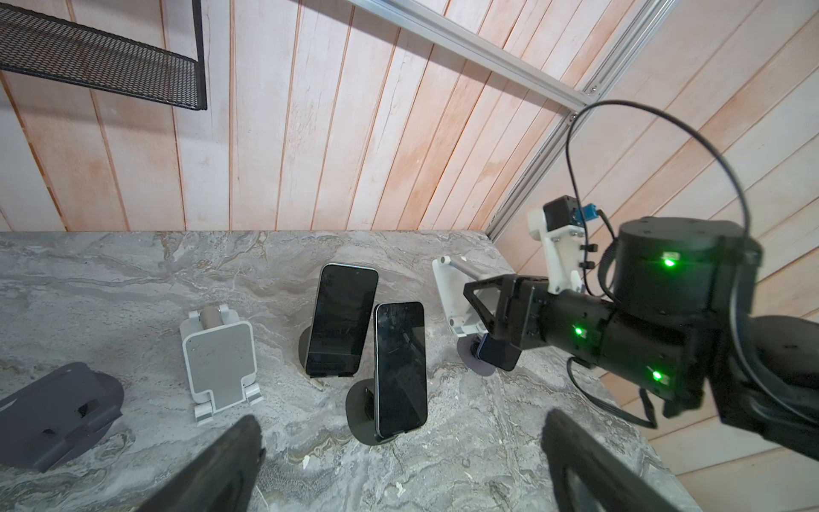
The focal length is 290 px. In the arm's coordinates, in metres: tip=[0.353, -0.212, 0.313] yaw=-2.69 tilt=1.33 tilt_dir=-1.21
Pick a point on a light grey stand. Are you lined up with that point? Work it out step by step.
Light grey stand: at (219, 354)
Where the gripper would land if it went straight down: below the image
Error right in the image ≈ -0.122 m
Error up in the image ≈ 0.143 m
Image right, in the arm's axes = (cos(yaw), sin(yaw)) = (cos(-2.69), sin(-2.69)) = (-0.900, -0.436)
Image up, in the arm's axes = (-sin(yaw), cos(yaw)) = (0.436, -0.900)
Move = error right * image right + error up * image up = -0.122 * (-0.900, -0.436) + 0.143 * (0.436, -0.900) = (0.172, -0.076) m
New position = tip + move = (0.353, -0.212) + (0.172, -0.076) = (0.525, -0.288) m
Distance to move = sqrt(0.172^2 + (-0.076)^2) = 0.188 m
Lined up (within 0.02 m)? 0.188 >= 0.02, so no
